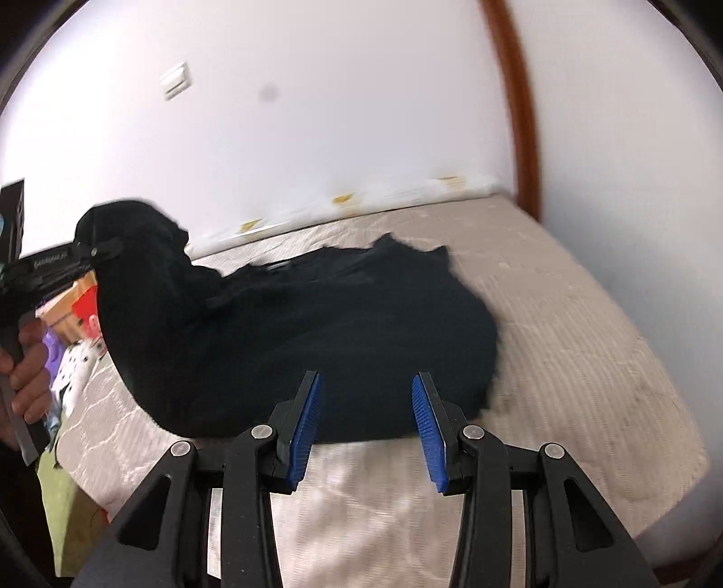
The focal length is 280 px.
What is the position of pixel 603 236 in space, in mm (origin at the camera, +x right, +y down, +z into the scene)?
(440, -130, 383)

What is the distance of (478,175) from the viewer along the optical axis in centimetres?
56.2

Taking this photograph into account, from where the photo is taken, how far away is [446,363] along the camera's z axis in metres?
0.23

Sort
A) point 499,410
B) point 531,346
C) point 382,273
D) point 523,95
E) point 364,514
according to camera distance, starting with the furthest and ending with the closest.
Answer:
1. point 523,95
2. point 382,273
3. point 531,346
4. point 499,410
5. point 364,514

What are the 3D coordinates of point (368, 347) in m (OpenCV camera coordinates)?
(-0.001, 0.039, 0.259)

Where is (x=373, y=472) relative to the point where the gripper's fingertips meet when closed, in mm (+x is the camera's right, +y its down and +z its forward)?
(2, 89, 56)

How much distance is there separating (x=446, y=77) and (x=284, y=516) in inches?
29.07

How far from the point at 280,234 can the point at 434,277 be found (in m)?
0.41

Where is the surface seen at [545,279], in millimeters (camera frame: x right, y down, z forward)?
(231, -34, 318)

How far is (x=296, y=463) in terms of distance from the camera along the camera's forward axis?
67mm

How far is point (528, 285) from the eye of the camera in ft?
1.04

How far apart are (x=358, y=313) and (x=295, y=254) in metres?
0.27

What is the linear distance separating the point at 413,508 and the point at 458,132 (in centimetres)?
64.9

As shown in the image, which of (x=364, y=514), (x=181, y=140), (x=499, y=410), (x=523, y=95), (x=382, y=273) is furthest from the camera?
(x=181, y=140)

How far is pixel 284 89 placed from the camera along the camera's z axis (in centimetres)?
46.0

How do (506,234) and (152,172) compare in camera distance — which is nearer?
(506,234)

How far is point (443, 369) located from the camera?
0.739ft

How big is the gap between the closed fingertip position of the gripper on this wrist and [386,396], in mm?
101

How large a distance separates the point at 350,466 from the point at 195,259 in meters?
0.68

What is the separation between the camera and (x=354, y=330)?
276 millimetres

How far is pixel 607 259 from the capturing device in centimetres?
38.2

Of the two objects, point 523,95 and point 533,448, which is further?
point 523,95

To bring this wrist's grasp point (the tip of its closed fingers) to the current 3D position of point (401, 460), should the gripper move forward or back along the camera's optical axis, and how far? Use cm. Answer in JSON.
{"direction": "forward", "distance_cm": 5.9}

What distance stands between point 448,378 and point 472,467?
0.526 ft

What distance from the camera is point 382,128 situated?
1.695ft

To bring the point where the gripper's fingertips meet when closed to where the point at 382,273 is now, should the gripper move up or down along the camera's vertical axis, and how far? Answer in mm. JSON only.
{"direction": "up", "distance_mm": 76}

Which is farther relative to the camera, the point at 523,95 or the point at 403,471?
the point at 523,95
